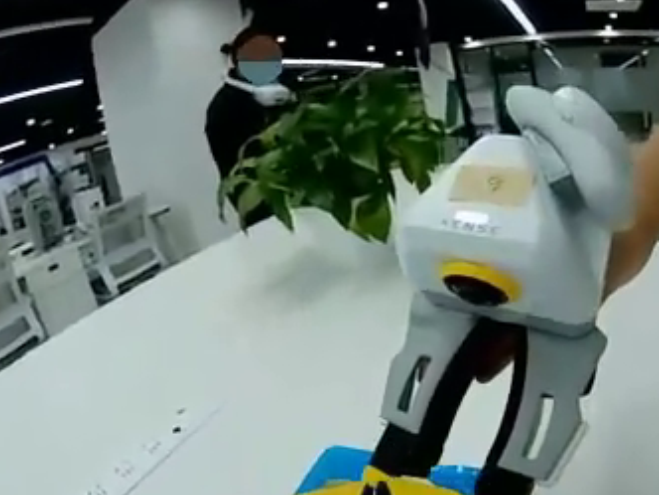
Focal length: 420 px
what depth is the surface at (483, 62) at Approximately 530.1 cm.
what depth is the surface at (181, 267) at Approximately 107.5 cm.
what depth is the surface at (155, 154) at Approximately 312.3 cm.
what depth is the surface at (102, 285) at Approximately 258.6 cm.
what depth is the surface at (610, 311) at Approximately 42.4 cm.
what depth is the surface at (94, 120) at Approximately 490.8 cm.
